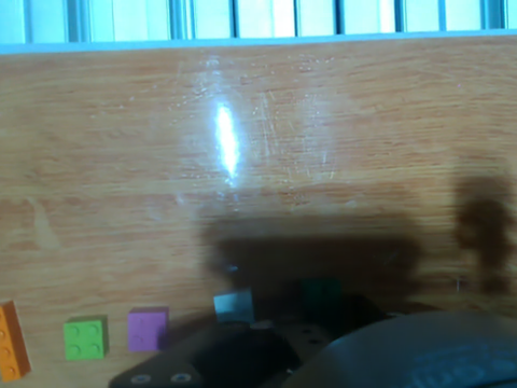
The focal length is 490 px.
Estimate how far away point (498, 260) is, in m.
0.22
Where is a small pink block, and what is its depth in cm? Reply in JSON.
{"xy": [148, 319], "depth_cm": 20.6}
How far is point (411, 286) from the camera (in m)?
0.22
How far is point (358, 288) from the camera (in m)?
0.22
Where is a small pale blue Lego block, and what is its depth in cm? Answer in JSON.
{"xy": [234, 305], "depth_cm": 20.5}
